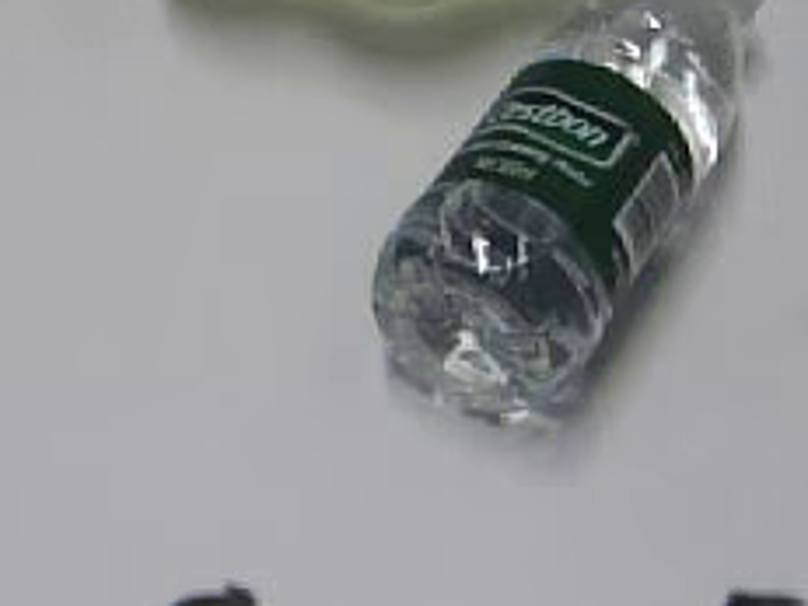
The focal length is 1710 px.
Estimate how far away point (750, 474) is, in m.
0.433
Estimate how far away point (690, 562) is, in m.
0.415
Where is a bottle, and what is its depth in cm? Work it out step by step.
Position in the image: (501, 274)
Endpoints: (491, 106), (677, 218)
Span in the image = √((677 - 491)² + (218 - 106)²) = 217 px
Physical span ≈ 5.7 cm
Distance = focal length × physical span / span in the image = 1710 × 5.7 / 217 = 44.9 cm
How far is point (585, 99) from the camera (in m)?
0.445
